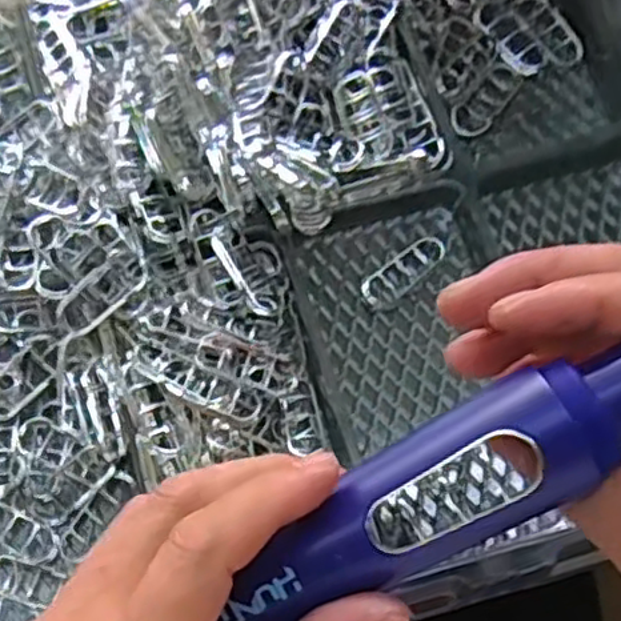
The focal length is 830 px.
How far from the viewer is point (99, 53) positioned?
0.479 meters

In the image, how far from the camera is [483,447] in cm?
22.9

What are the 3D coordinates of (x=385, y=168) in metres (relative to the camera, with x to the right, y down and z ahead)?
(0.038, -0.072, 0.482)

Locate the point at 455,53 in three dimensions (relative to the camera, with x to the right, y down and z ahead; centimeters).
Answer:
(8.0, -14.2, 53.5)

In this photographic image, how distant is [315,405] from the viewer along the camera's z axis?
434 millimetres

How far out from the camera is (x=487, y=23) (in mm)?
550

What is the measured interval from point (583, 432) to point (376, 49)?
34.7 cm

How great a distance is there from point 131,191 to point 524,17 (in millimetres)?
266

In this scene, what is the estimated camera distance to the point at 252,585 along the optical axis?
234 millimetres

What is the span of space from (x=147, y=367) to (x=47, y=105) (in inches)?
6.26

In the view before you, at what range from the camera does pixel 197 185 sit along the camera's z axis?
0.450m

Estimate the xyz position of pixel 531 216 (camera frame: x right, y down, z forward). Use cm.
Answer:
(12.2, -4.8, 50.7)

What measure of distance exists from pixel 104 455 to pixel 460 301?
0.218 m

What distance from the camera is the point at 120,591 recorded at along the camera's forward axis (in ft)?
0.691

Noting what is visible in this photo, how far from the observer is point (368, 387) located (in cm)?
45.2

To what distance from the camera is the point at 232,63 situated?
1.573 ft

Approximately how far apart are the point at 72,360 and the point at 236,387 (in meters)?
0.086
